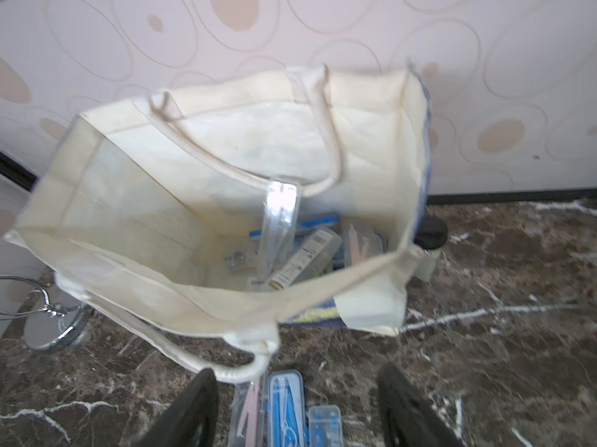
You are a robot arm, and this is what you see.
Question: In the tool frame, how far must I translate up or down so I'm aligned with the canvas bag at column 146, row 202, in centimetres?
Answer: 4 cm down

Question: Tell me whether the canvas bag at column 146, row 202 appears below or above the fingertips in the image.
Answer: above

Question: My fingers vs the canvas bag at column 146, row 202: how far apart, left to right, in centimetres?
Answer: 21 cm to the left

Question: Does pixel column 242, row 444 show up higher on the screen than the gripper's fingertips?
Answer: no

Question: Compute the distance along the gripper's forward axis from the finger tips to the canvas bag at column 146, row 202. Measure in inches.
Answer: 11 in

